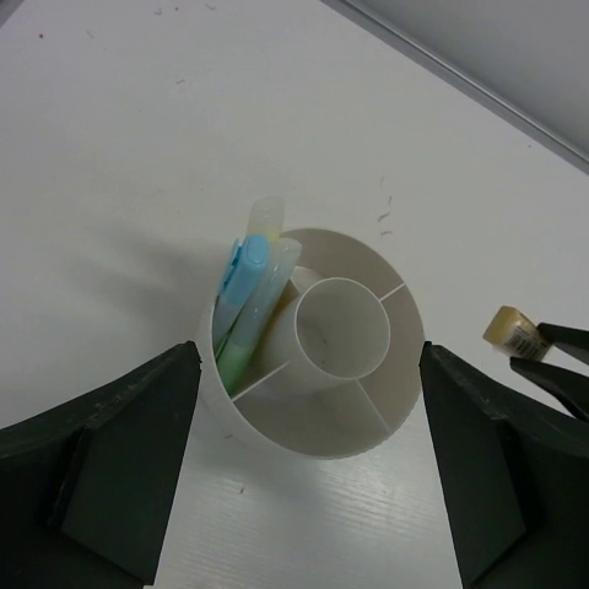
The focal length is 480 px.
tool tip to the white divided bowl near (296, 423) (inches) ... 8.9
